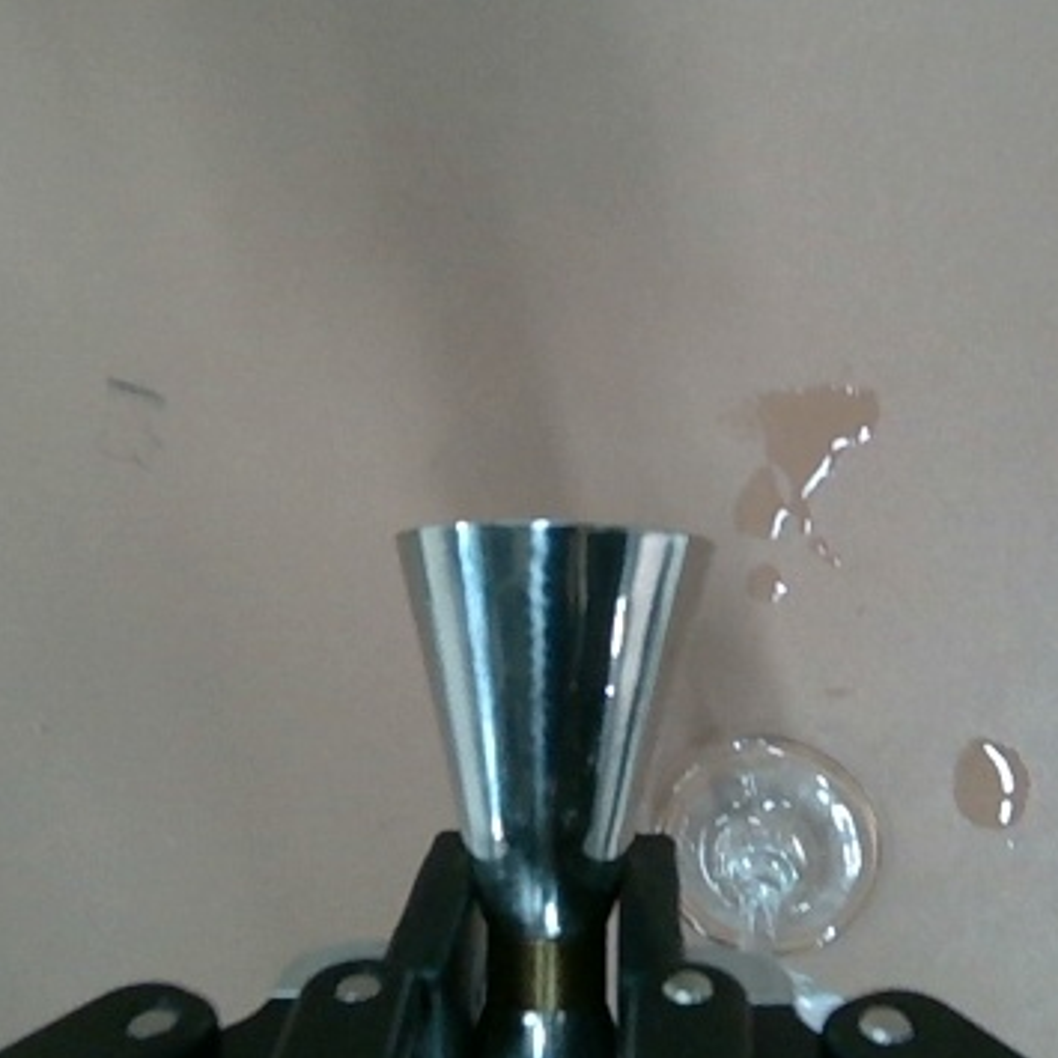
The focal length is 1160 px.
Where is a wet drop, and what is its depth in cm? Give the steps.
Pixel: (987, 779)
Endpoints: (992, 743), (992, 827)
Apparent span = 827 - 743 = 84 px
Actual span ~ 2.5 cm
Depth = focal length * actual span / apparent span = 1160 * 2.5 / 84 = 34.5 cm
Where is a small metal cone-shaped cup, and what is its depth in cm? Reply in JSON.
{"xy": [543, 618], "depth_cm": 13.3}
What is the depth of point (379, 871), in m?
0.372
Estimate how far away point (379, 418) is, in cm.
34.6
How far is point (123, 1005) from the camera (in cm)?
11.2
